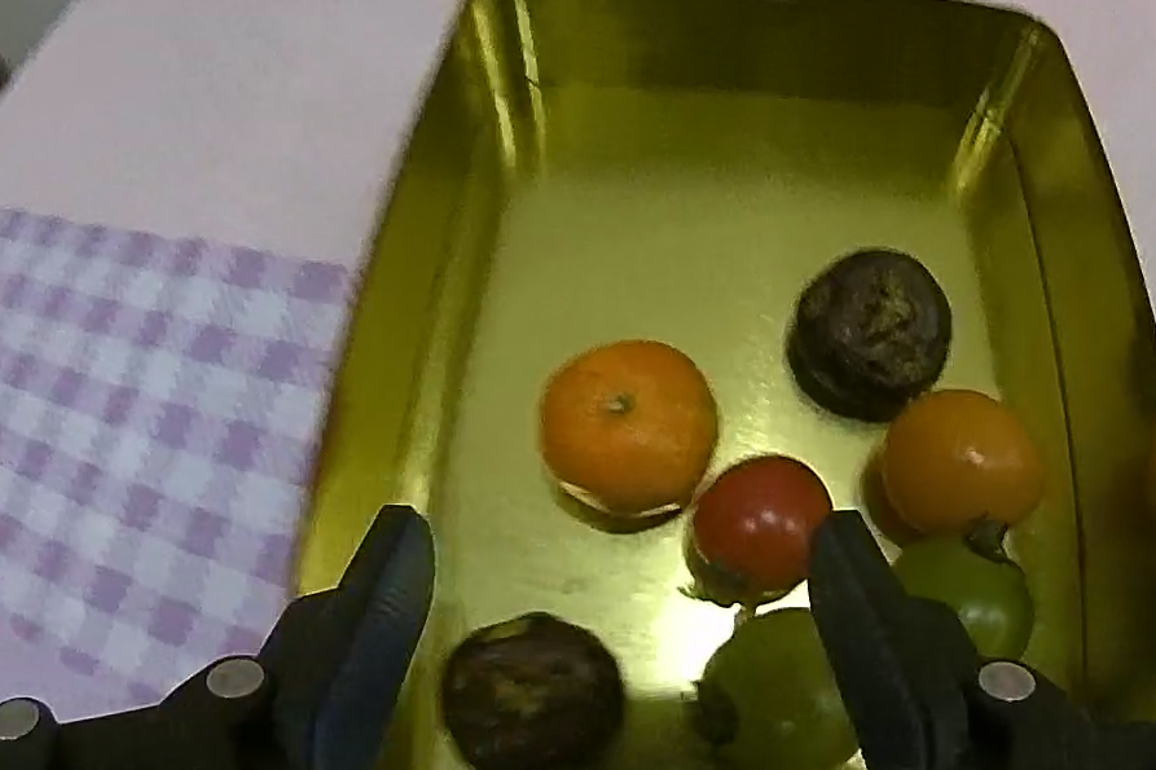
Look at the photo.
Consider the tangerine. Is the orange fruit located at (957, 461) to its right or its left in the image?

Right.

To head to the orange fruit located at (957, 461), should the gold tin located at (739, 48) move down or up in the image?

Down.

Seen from the wrist camera, is moving the dark wrinkled fruit located at (871, 335) toward the tangerine a move to the right or to the left?

Left.

Where is the orange fruit located at (957, 461) relative to the red tomato located at (760, 519) in the image, left or right?

Right.

For the gold tin located at (739, 48) to reach the red tomato located at (760, 519), which vertical direction in the image does it need to move?

Down.

The red tomato located at (760, 519) stays where it is. Does the dark wrinkled fruit located at (871, 335) need to move up or down in the image to get there?

Down.

